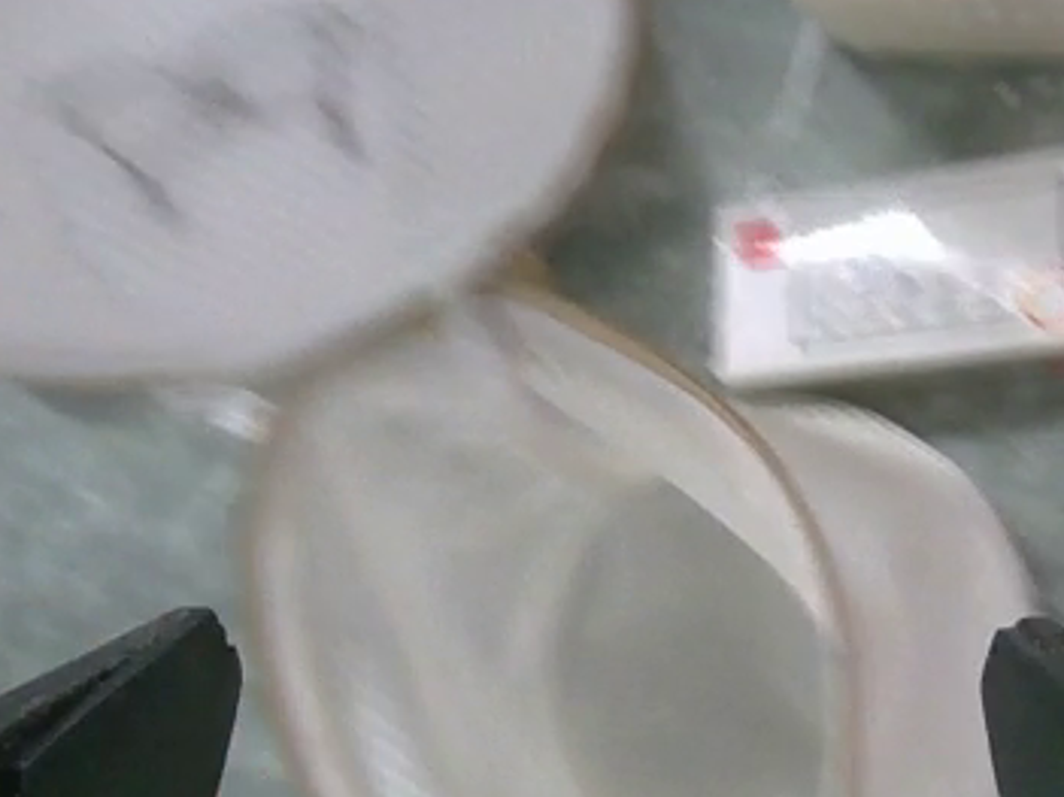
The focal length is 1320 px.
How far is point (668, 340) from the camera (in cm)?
44.1
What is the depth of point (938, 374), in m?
0.40
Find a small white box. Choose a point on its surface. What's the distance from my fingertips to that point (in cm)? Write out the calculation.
Where the fingertips would meet: at (606, 647), depth: about 14.9 cm
Small white box: at (913, 274), depth: about 36.9 cm
Forward = object depth - fingertip depth = 36.9 - 14.9 = 22.0 cm
Right of the fingertips: about 7.8 cm
Down from the fingertips: about -7.7 cm
Distance = sqrt(forward^2 + right^2 + down^2) = sqrt(22.0^2 + 7.8^2 + (-7.7)^2) = 24.6 cm
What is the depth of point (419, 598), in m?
0.33
